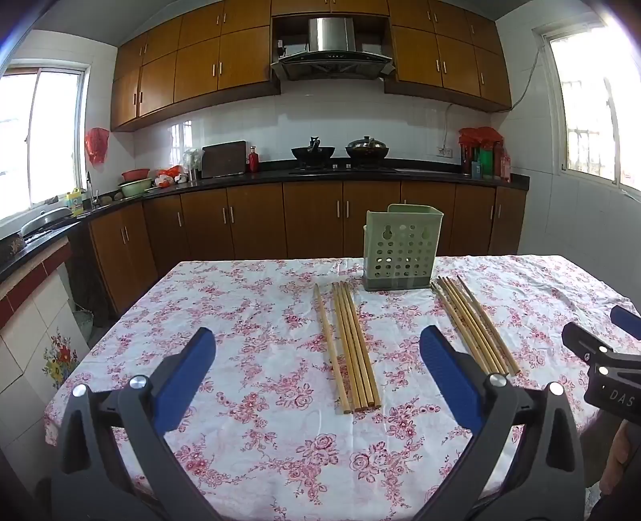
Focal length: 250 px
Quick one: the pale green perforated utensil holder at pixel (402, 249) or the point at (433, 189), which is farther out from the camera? Farther: the point at (433, 189)
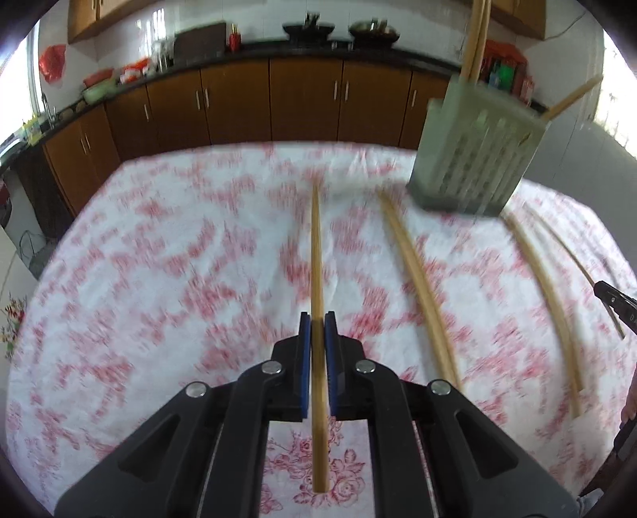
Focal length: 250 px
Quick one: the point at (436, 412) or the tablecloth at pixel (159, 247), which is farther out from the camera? Farther: the tablecloth at pixel (159, 247)
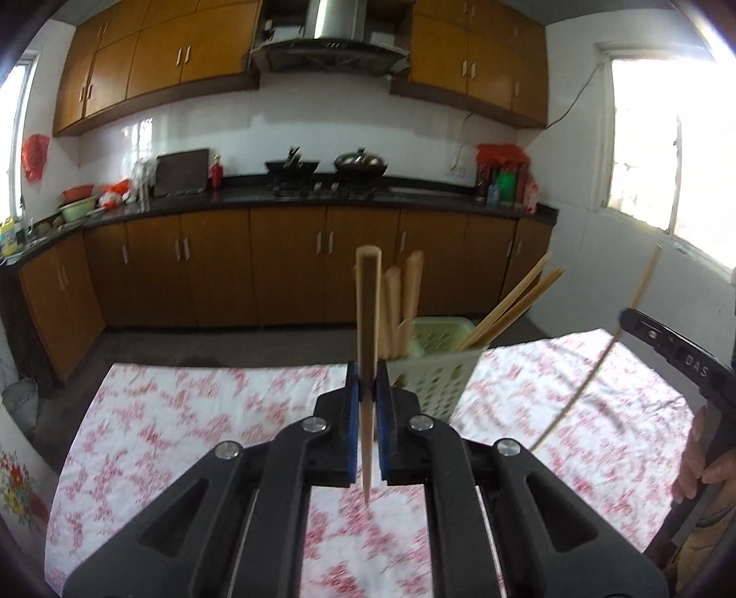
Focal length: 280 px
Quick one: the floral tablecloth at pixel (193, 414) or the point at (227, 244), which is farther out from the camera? Farther: the point at (227, 244)
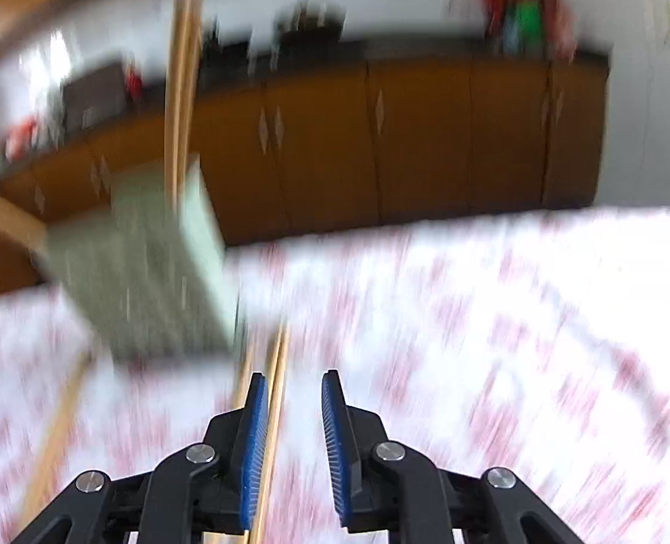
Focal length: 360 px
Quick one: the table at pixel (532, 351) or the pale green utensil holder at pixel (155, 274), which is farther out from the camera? Farther: the table
